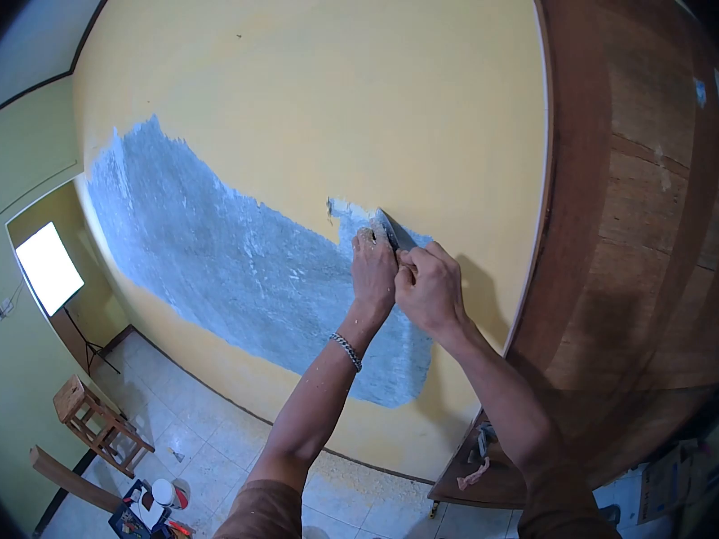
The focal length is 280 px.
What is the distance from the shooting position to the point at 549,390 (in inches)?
15.34

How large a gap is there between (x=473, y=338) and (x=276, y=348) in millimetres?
747

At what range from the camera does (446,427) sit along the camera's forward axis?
0.748 metres

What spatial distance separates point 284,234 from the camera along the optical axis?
0.582 metres

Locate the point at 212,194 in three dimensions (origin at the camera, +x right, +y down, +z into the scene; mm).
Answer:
(-377, -194, 617)

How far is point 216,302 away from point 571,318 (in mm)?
1032

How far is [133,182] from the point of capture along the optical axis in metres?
0.799

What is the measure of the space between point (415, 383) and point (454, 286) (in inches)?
18.28

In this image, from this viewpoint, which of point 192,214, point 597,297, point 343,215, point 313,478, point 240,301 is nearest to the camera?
point 597,297

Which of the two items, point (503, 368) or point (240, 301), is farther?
point (240, 301)

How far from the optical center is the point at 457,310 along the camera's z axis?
0.308m

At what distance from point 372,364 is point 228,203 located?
55.5 centimetres

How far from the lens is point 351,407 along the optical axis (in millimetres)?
915

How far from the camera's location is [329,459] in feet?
4.667

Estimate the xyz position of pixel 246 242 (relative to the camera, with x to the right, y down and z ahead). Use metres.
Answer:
(-0.283, -0.068, 0.651)

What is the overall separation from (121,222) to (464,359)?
165.3 centimetres

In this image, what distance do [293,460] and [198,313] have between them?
39.39 inches

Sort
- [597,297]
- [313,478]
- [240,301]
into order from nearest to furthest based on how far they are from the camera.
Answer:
[597,297], [240,301], [313,478]

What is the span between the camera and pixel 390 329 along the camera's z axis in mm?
605

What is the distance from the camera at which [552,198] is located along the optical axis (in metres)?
0.246

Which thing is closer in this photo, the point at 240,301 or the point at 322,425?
the point at 322,425

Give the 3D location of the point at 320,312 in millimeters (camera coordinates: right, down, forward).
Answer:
(-96, 107, 677)

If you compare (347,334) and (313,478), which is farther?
(313,478)
